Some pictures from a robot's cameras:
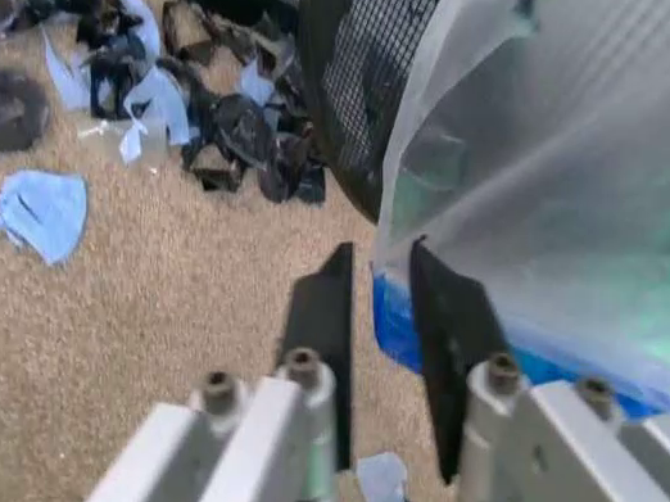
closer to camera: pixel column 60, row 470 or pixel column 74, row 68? pixel column 60, row 470
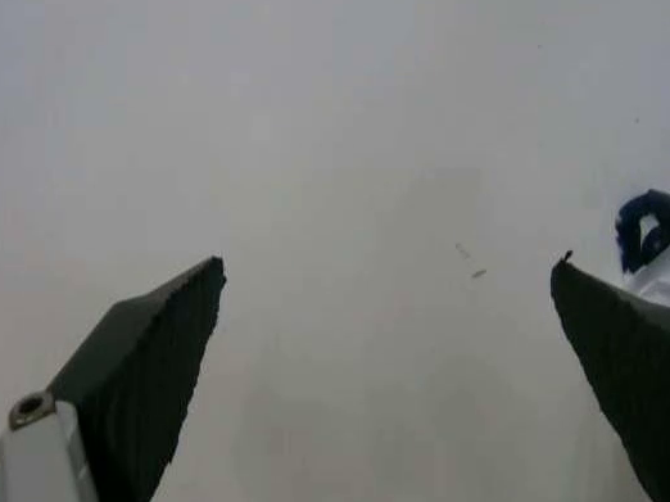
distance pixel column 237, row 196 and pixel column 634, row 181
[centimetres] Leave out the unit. 32.3
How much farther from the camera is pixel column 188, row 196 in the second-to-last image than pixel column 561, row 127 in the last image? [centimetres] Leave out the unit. 5.2
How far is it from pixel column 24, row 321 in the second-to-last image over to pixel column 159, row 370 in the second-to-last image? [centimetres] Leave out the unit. 9.3
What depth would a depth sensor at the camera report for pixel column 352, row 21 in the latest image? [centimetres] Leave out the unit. 33.0
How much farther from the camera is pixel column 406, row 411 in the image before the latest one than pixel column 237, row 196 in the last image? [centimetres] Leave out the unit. 9.5
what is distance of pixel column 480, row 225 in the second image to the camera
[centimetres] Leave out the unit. 33.5
